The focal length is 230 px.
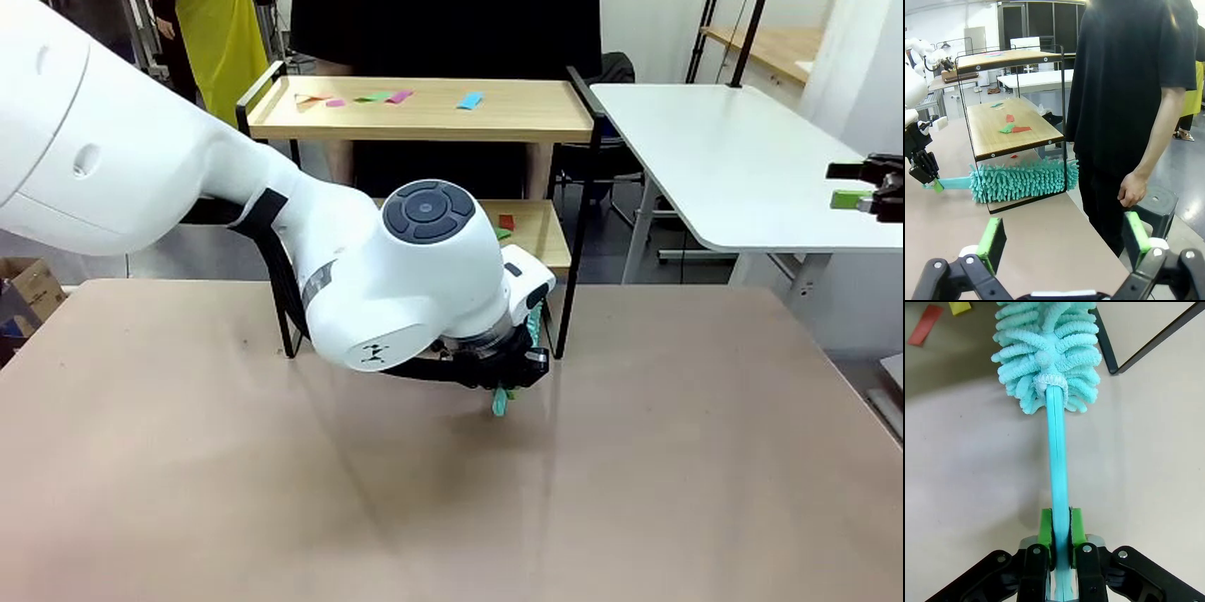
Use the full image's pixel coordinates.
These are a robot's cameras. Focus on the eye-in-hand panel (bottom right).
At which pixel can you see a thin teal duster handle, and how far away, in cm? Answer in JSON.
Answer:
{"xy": [1058, 459], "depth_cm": 12.9}

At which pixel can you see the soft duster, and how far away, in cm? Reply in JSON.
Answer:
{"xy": [1046, 351], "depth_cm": 12.6}

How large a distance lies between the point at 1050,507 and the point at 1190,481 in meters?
0.165

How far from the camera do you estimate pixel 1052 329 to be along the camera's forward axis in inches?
4.87

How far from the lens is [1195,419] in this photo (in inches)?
9.32

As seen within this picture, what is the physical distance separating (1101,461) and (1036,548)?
0.408ft

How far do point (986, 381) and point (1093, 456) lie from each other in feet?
0.396

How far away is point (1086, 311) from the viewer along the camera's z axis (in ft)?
0.424

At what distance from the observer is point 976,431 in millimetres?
189

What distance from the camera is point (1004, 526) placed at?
0.189 meters

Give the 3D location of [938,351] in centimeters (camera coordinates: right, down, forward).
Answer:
(-11.4, -9.8, 18.5)

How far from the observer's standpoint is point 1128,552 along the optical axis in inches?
3.82

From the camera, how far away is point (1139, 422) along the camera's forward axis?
22.0 cm

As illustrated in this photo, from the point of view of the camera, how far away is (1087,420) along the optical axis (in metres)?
0.209

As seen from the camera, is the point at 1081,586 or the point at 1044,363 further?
the point at 1044,363

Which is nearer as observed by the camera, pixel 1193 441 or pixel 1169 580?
pixel 1169 580

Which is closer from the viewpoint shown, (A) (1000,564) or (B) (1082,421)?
(A) (1000,564)

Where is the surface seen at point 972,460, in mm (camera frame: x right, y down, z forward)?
(-71, 7, 187)

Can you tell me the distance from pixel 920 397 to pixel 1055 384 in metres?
0.135
